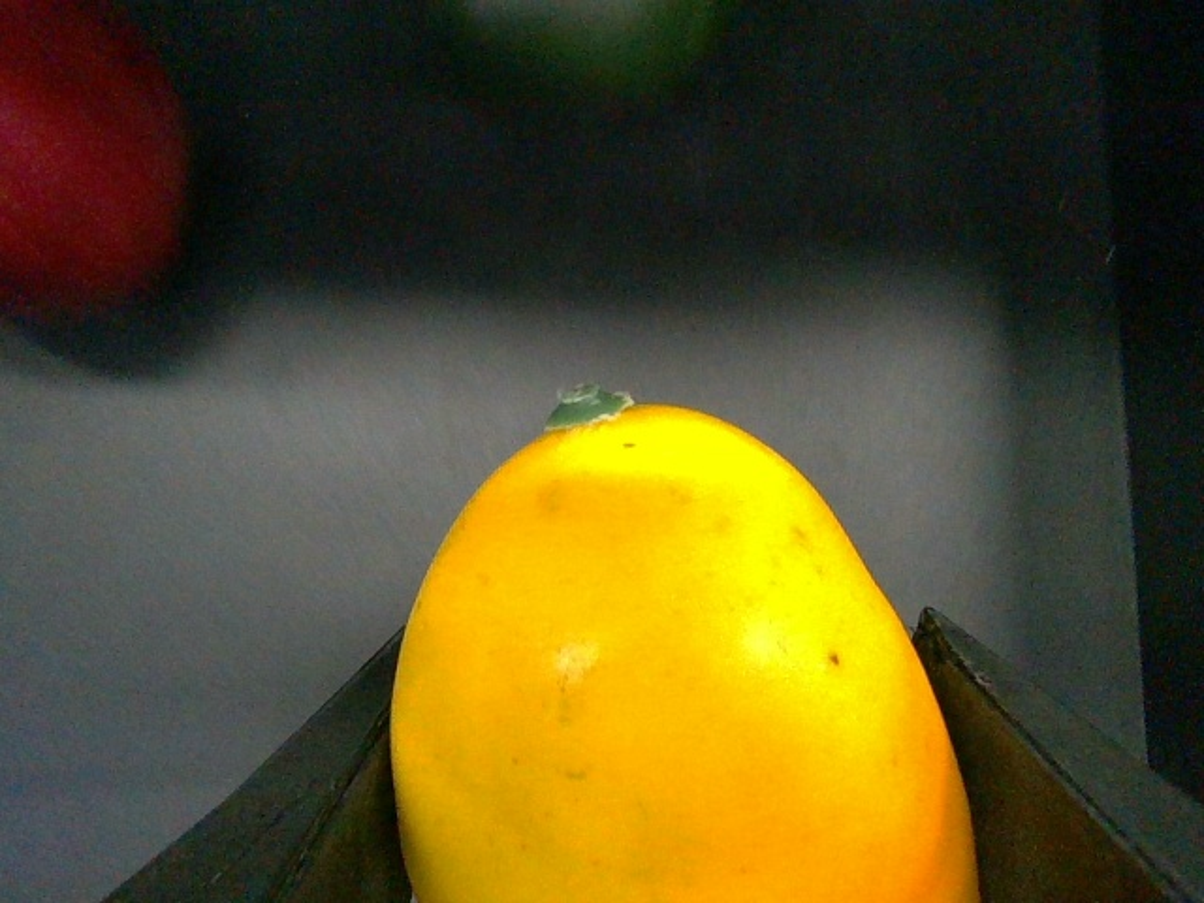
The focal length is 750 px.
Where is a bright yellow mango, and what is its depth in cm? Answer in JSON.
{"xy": [668, 676], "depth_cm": 6.6}
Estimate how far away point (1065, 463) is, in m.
0.222
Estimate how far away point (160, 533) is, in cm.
18.7
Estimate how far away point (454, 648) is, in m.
0.072
